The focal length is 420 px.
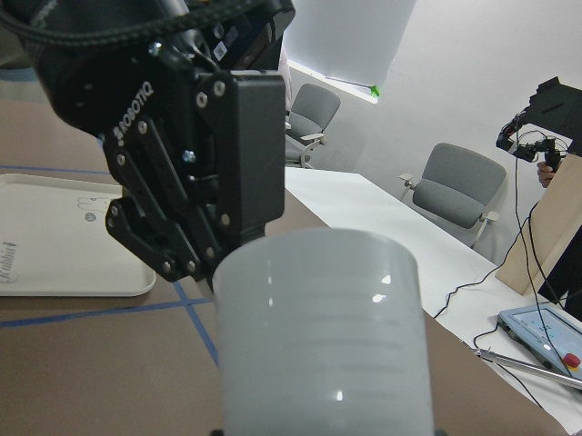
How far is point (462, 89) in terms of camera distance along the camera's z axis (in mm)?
2655

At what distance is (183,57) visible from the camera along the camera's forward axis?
0.204 metres

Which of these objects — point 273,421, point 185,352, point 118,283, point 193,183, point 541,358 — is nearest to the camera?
point 273,421

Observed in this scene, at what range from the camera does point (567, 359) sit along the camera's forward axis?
85.3 centimetres

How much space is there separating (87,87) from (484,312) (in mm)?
1025

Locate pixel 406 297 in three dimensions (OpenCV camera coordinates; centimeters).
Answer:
(3.7, 2.6, 13.8)

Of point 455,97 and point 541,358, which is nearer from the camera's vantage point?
point 541,358

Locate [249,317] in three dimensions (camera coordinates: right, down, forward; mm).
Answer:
(-13, 32, 131)

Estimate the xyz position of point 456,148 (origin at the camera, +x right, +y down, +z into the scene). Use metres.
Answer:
(0.979, -0.408, 2.511)

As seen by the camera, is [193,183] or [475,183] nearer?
[193,183]

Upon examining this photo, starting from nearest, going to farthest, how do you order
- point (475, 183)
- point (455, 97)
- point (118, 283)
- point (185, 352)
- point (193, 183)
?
1. point (193, 183)
2. point (185, 352)
3. point (118, 283)
4. point (475, 183)
5. point (455, 97)

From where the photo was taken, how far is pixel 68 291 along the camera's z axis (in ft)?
1.629

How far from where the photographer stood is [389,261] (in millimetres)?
137

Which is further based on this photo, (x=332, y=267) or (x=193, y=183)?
(x=193, y=183)

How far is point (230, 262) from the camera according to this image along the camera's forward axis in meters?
0.144

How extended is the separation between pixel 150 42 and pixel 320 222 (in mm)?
746

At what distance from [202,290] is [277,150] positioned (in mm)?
92

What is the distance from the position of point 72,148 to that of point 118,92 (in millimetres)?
755

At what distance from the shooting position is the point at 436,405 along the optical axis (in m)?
0.530

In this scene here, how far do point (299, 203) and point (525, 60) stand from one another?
206.1 centimetres

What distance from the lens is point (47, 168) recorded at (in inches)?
30.33

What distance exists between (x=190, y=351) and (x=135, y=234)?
0.278 m

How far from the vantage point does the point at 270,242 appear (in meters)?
0.136
